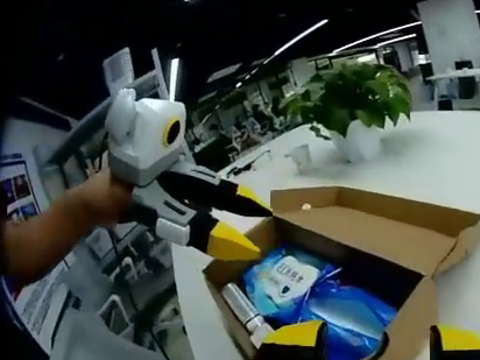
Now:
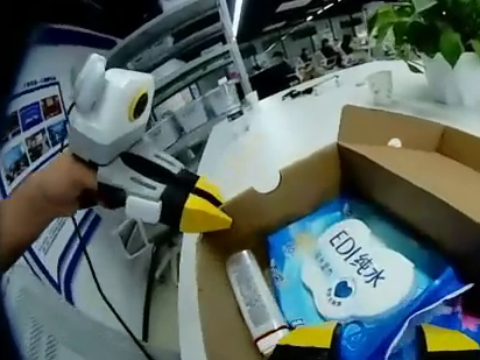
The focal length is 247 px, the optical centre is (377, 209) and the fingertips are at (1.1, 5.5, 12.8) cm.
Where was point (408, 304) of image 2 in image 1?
[313, 285]
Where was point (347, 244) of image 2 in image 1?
[286, 269]
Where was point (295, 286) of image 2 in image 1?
[262, 297]
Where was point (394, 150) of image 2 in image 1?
[306, 212]
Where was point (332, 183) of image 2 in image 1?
[273, 238]
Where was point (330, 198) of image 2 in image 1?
[273, 248]
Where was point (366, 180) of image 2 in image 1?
[290, 232]
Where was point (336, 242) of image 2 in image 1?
[280, 270]
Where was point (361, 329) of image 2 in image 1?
[296, 304]
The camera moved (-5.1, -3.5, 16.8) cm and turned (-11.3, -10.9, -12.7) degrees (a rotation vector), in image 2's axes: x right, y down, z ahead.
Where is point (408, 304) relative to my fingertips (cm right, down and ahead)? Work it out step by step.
In image 1: (313, 285)
Lens distortion: small
With the camera's turn undone = (313, 285) rotated by (11.3, 10.9, 12.7) degrees = (354, 223)
Parallax in y = 223 - 304 = -81 px
Pixels from centre = 223 - 209 = 14 px
Depth = (focal length * move down - pixels from centre * move ahead) / parallax = (247 * (-3.5) - 14 * 16.8) / (-81) = (-864.5 - 235.2) / (-81) = -1099.7 / (-81) = 13.6 cm
Right of the camera ≈ 1.8 cm
Down from the camera ≈ 5.5 cm
From the fingertips = (right, down, depth) - fingertips = (1.8, 5.5, 13.6) - (1.1, 5.5, 12.8) = (0.7, 0.0, 0.8) cm
Would the fingertips close on that exact spot? maybe
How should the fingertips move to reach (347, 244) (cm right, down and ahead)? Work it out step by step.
In image 1: (286, 269)
Lens distortion: too large to triangulate
Depth ≈ 20.2 cm
Right of the camera = (x - centre x) * depth / focal length = (347 - 377) * 20.2 / 247 = -2.5 cm
Down from the camera = (y - centre y) * depth / focal length = (244 - 209) * 20.2 / 247 = 2.9 cm
From the fingertips = (right, down, depth) - fingertips = (-2.5, 2.9, 20.2) - (1.1, 5.5, 12.8) = (-3.6, -2.6, 7.4) cm
Would the fingertips close on that exact spot? no
